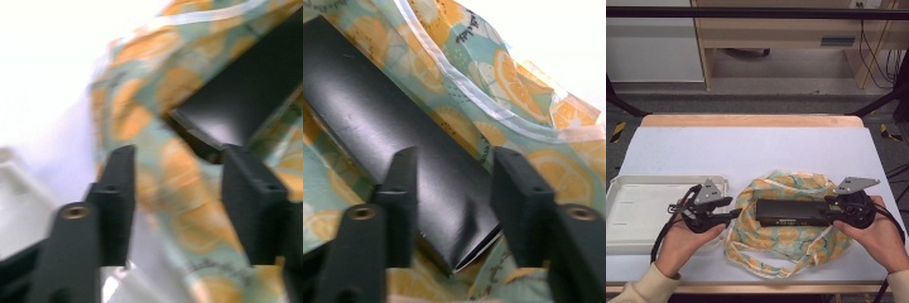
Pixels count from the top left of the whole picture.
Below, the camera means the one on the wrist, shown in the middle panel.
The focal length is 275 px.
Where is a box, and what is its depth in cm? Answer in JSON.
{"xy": [374, 119], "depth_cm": 15.9}
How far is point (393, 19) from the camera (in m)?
0.169
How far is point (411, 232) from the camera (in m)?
0.078
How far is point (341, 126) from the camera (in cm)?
15.6
